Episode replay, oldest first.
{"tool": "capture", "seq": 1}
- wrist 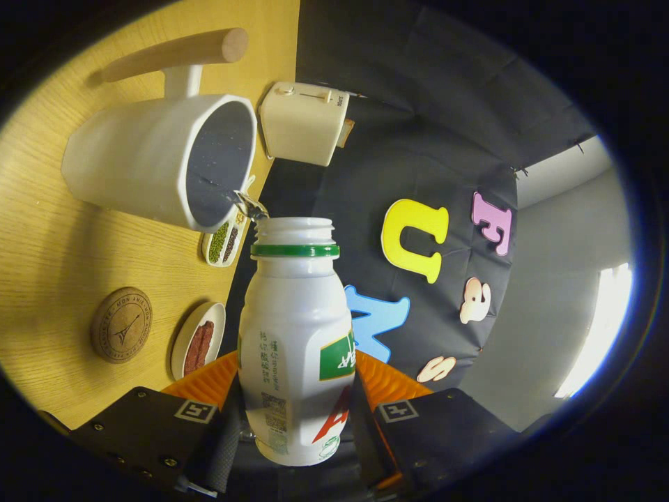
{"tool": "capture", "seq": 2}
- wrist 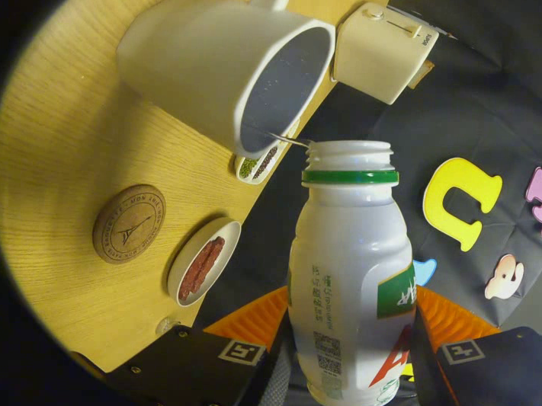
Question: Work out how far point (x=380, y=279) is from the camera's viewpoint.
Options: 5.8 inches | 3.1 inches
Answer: 3.1 inches

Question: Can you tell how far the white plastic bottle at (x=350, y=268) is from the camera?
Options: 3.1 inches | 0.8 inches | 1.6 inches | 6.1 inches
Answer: 3.1 inches

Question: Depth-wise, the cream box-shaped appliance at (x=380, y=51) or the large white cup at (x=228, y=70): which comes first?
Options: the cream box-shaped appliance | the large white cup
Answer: the large white cup

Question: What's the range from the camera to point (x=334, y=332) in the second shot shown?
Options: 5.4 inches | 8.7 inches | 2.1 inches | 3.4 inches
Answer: 3.4 inches

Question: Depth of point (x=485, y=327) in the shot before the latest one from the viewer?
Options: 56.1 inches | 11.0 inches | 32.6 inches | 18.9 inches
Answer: 32.6 inches

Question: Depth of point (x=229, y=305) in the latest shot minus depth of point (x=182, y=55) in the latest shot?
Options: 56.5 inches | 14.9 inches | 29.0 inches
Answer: 29.0 inches

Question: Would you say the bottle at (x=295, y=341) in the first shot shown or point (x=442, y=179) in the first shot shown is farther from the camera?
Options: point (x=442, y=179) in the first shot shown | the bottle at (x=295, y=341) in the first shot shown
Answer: point (x=442, y=179) in the first shot shown

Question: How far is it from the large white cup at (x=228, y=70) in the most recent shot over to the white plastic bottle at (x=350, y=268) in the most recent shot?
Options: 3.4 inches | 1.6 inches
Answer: 3.4 inches

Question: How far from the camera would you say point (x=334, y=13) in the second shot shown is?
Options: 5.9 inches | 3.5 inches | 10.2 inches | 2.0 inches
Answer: 10.2 inches

